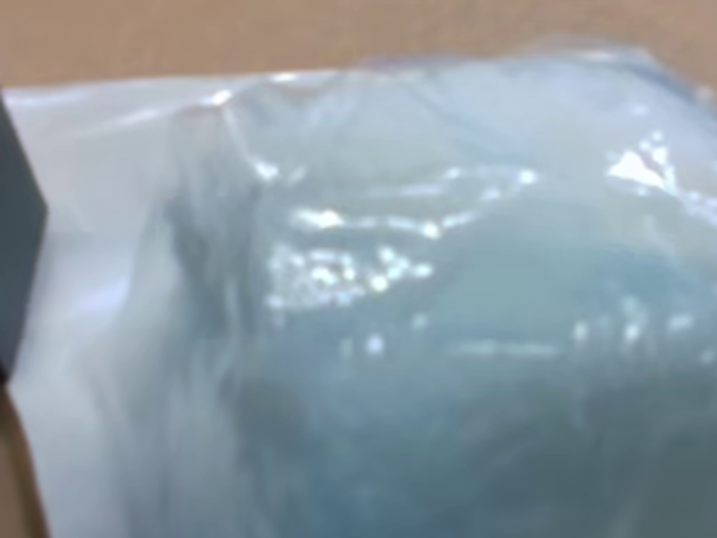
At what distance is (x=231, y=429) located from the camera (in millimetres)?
89

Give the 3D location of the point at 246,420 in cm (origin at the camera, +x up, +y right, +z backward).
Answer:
(-1.0, -0.7, -8.6)

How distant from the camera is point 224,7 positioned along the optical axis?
178mm

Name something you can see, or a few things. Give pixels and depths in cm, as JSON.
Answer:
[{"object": "cotton packet", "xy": [528, 445], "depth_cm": 7.9}]

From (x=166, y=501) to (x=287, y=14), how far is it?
9.4 centimetres

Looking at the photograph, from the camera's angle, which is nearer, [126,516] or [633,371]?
[633,371]

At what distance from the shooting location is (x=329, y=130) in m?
0.100

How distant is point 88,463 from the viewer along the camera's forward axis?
0.109 m

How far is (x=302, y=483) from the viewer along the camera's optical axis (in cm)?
8.1

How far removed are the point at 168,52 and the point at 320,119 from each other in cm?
7.0

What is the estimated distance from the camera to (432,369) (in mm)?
81

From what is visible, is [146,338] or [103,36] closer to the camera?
[146,338]

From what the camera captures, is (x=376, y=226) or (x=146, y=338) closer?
(x=376, y=226)

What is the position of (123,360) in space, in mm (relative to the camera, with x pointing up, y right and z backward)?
(-8, -19, -115)

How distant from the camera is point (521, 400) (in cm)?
8.0

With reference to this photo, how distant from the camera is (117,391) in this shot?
0.371 feet

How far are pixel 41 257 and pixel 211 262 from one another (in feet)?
0.110
